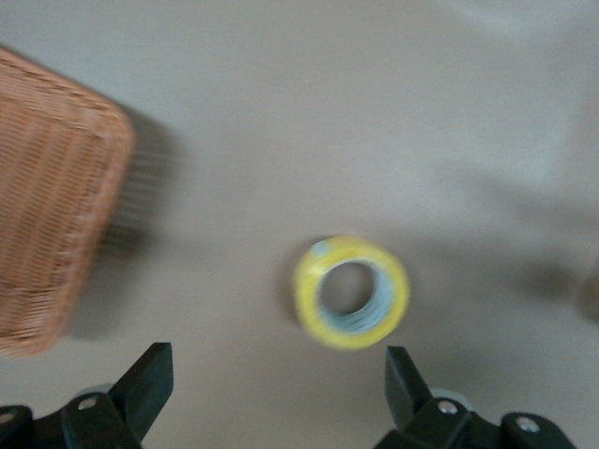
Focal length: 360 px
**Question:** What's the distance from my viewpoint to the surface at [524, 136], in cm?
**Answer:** That's 40.4 centimetres.

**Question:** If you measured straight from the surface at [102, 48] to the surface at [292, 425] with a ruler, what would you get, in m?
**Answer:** 0.452 metres or so.

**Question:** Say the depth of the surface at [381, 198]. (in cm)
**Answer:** The camera is 39.8 centimetres from the surface at [381, 198].

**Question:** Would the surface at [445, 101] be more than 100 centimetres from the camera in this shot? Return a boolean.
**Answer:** false

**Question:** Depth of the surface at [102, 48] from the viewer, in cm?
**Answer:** It's 34.4 centimetres away.

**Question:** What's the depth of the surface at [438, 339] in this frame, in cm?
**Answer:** Depth: 43.2 centimetres.

